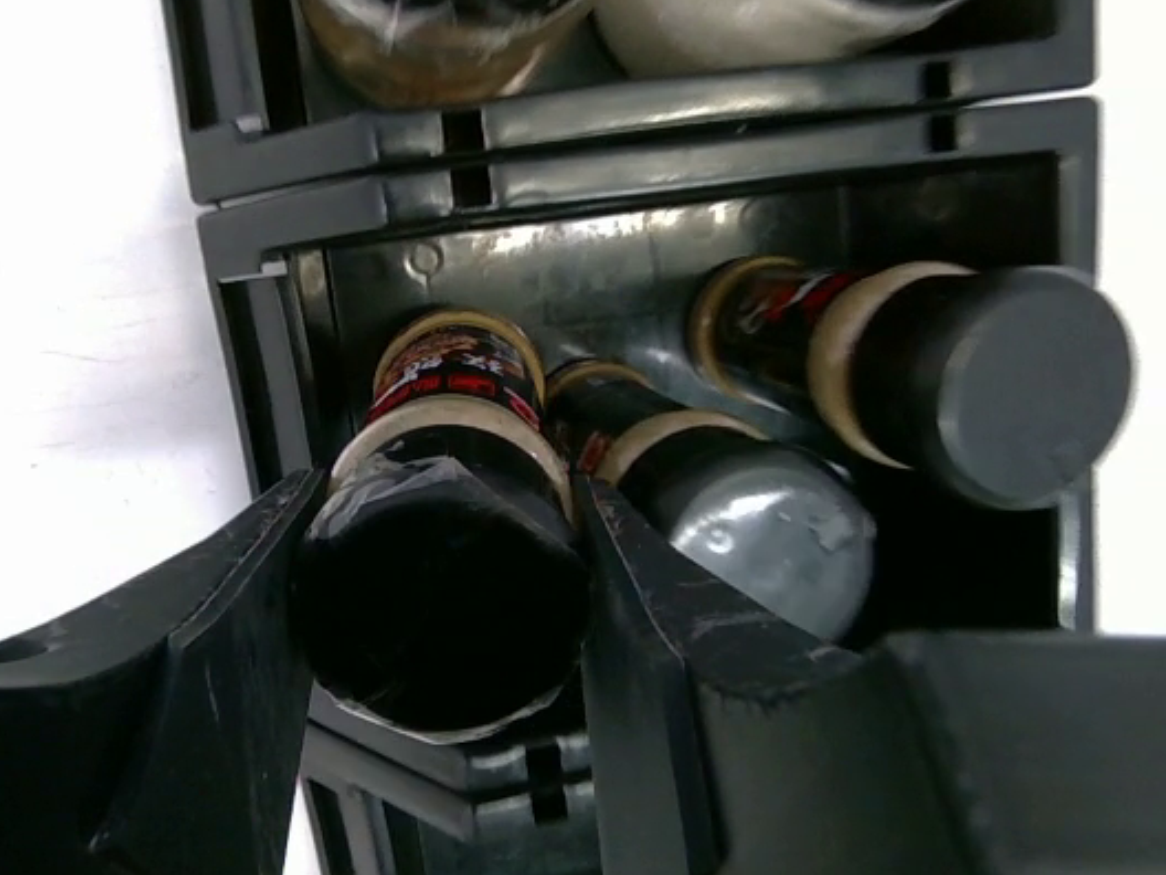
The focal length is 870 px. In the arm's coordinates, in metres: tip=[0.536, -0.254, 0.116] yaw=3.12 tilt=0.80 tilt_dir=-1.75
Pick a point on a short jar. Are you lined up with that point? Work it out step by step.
Short jar: at (438, 588)
Where the gripper would land if lowered vertically: (451, 494)
Gap right in the image ≈ -0.007 m
Gap up in the image ≈ -0.003 m
Image right, in the arm's axes = (cos(yaw), sin(yaw)) = (cos(3.12), sin(3.12)) = (-1.000, 0.022)
Image up, in the arm's axes = (-sin(yaw), cos(yaw)) = (-0.022, -1.000)
Move = gap right × image right + gap up × image up = -0.007 × (-1.000, 0.022) + (-0.003) × (-0.022, -1.000) = (0.007, 0.003) m
Goal = tip + move = (0.536, -0.254) + (0.007, 0.003) = (0.543, -0.251) m
Distance to move = √(0.007² + 0.003²) = 0.008 m
Lined up (within 0.02 m)? 0.008 < 0.02, so yes
